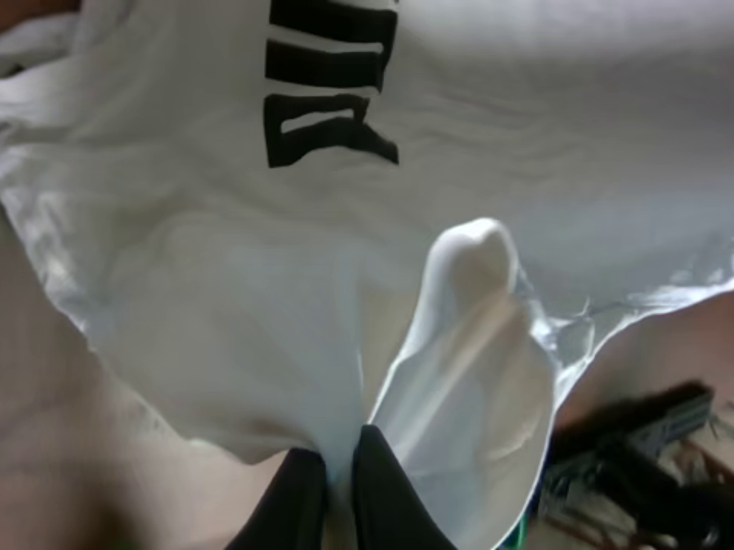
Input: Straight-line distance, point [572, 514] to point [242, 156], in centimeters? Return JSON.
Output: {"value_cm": 52.1}
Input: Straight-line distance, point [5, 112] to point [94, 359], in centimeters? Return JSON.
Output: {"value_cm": 14.5}
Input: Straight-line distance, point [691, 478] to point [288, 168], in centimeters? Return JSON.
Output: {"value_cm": 49.7}
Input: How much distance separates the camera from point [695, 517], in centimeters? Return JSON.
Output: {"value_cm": 47.5}
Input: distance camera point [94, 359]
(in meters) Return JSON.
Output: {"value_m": 0.288}
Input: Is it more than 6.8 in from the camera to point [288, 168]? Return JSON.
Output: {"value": true}
